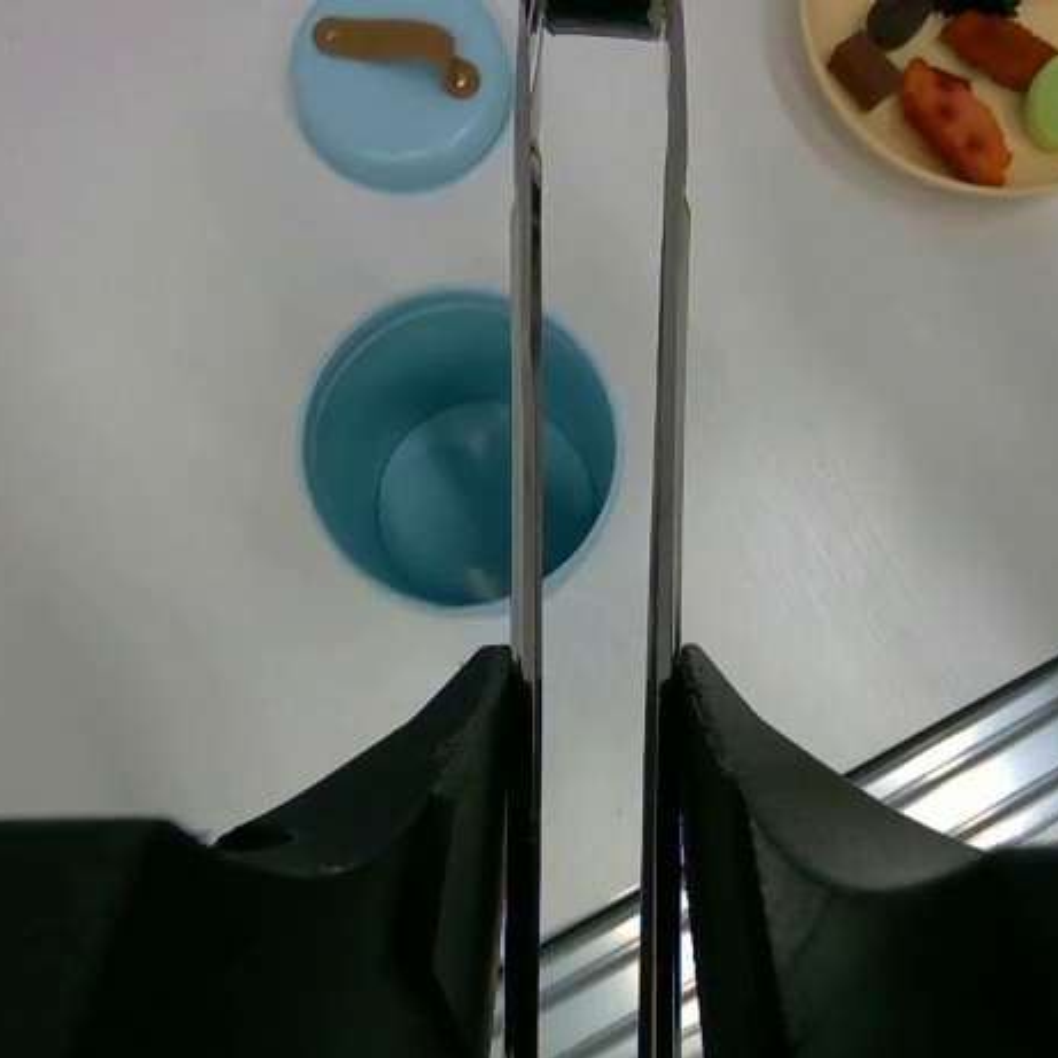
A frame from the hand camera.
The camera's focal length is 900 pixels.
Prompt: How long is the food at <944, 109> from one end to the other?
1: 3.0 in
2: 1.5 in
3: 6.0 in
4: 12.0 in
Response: 1

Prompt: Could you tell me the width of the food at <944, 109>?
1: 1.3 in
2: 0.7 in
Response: 1

